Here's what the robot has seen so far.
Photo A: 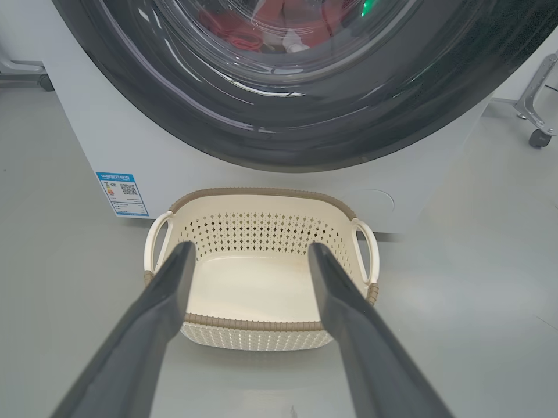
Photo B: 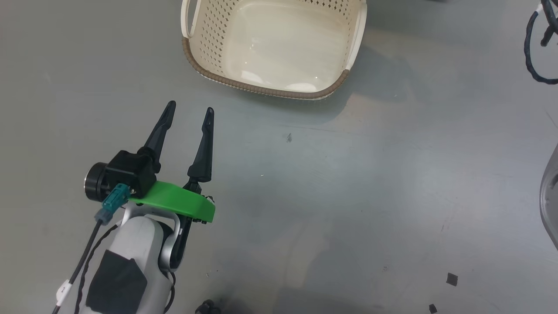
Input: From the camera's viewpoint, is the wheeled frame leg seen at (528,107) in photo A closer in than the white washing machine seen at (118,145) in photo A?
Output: Nope
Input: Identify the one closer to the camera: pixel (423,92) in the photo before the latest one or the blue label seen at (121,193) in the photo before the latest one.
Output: pixel (423,92) in the photo before the latest one
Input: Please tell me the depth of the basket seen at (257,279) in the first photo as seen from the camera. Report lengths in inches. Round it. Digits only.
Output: 20
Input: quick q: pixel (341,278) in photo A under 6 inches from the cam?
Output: Yep
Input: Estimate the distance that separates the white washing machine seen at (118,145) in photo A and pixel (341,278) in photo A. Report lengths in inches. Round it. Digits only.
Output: 17
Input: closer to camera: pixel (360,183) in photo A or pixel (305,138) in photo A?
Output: pixel (305,138) in photo A
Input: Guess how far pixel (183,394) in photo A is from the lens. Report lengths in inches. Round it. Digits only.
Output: 15
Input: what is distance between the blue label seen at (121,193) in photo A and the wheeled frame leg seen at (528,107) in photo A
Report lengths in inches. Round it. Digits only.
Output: 49
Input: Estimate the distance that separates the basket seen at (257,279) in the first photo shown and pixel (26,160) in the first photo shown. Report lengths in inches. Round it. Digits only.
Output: 27
